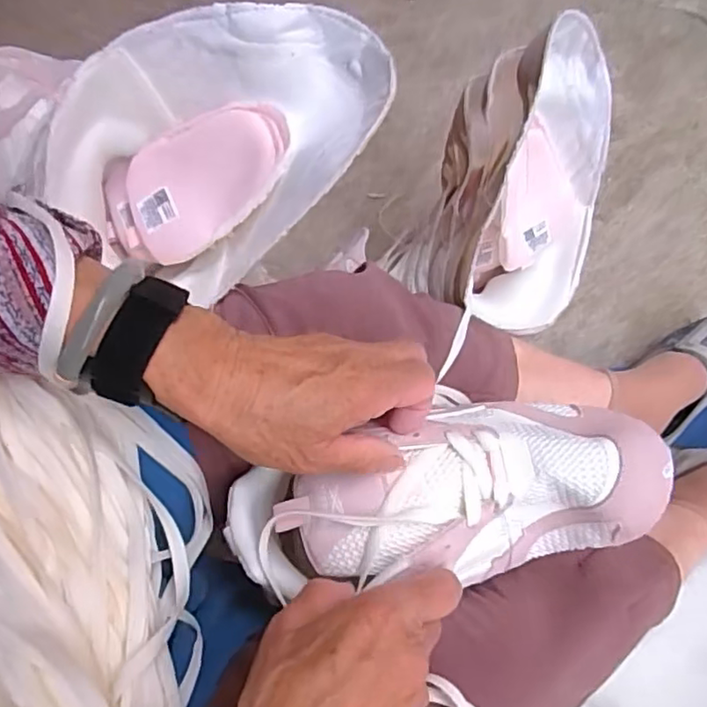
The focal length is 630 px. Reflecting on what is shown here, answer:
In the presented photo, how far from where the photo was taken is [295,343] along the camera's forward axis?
315 millimetres

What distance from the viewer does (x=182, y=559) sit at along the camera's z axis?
1.133 ft

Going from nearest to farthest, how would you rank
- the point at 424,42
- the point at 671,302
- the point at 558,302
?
1. the point at 558,302
2. the point at 671,302
3. the point at 424,42

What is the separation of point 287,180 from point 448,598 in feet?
0.854

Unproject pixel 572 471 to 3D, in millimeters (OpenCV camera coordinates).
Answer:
(116, 63, 329)

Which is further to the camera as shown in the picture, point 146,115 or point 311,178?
point 146,115

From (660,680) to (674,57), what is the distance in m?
0.751

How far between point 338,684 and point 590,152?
46.3 cm

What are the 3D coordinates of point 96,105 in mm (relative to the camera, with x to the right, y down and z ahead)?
(-168, -160, 417)

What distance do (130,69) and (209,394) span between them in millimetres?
252

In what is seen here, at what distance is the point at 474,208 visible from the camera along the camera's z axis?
49.5cm

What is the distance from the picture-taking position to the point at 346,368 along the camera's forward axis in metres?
0.303

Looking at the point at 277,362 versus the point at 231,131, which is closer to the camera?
the point at 277,362

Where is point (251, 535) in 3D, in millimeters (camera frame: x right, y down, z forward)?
(-58, 104, 349)

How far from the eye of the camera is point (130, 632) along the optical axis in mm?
292

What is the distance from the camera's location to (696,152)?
792 mm

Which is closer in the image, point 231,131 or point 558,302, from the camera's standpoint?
point 231,131

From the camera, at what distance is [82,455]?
32.5 cm

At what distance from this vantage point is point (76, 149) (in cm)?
42.1

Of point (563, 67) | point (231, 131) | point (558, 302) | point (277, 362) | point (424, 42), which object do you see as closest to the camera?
point (277, 362)

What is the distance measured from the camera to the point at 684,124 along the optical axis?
805 mm

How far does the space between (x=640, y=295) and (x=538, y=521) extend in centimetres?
47.1

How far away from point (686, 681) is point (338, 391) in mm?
565
